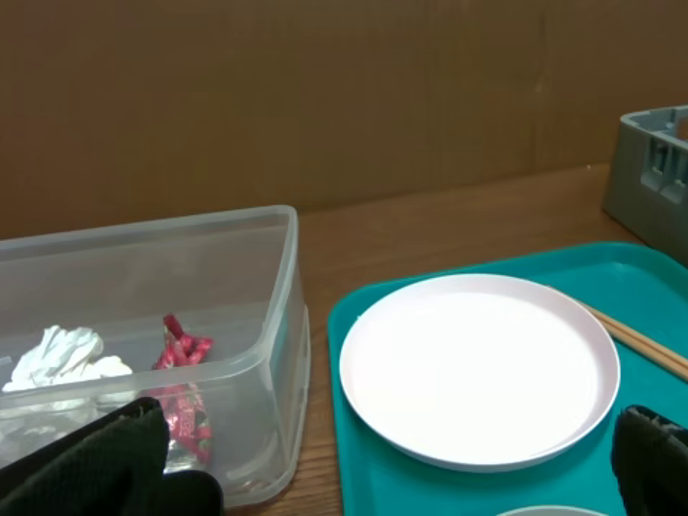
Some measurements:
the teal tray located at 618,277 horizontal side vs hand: right
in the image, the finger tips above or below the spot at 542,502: above
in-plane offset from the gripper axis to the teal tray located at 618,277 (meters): right 0.202, down 0.125
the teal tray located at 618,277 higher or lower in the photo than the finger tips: higher
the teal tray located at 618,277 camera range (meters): 0.416
